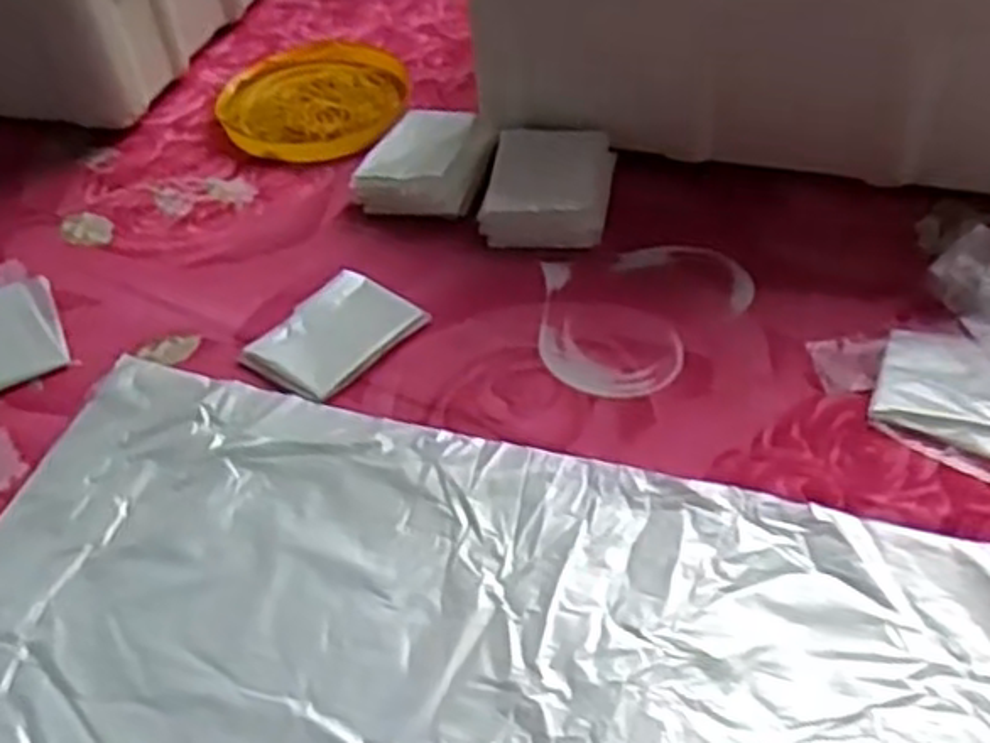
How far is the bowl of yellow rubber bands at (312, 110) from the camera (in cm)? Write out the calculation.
Edges: (216, 120), (408, 78)
Actual span ≈ 14.2 cm
Span in pixels = √((408 − 216)² + (120 − 78)²) = 197 px
Focal length ≈ 1040 px
Depth = focal length × actual span ÷ span in pixels = 1040 × 14.2 ÷ 197 = 75.0 cm
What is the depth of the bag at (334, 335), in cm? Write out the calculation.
Edges: (239, 360), (430, 318)
Actual span ≈ 10.7 cm
Span in pixels = √((430 − 239)² + (360 − 318)²) = 196 px
Depth = focal length × actual span ÷ span in pixels = 1040 × 10.7 ÷ 196 = 56.8 cm
